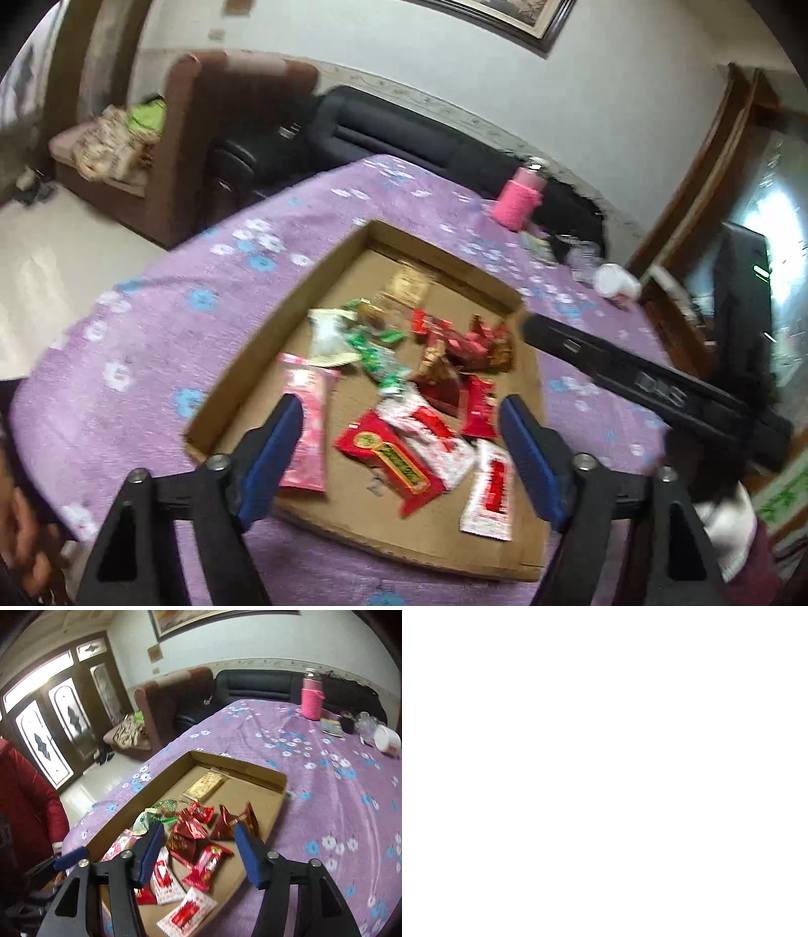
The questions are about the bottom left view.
Compute the depth of the pink bottle at (313, 700) in camera coordinates.
A) 4.3 cm
B) 35.2 cm
C) 8.6 cm
D) 17.4 cm
B)
The dark red foil packets at (188, 826) vs the brown armchair at (173, 693): is the first one nearer the camera?
A) Yes
B) No
A)
Compute the depth of the spot at (115, 679) in camera coordinates.
A) 484.5 cm
B) 1019.1 cm
C) 230.3 cm
D) 109.5 cm
C)
Can you tell me which is farther away, the spot at (178, 813) or the spot at (211, 773)?
A) the spot at (178, 813)
B) the spot at (211, 773)
B)
camera to the spot at (236, 741) longer than camera to the spot at (104, 721)?
A) Yes
B) No
B)
So how far away from us is the spot at (284, 807) in this picture?
A) 11.0 cm
B) 5.6 cm
C) 41.7 cm
D) 21.4 cm
D)
camera to the spot at (94, 851) distance pls
A) 30.1 cm
B) 20.1 cm
B)
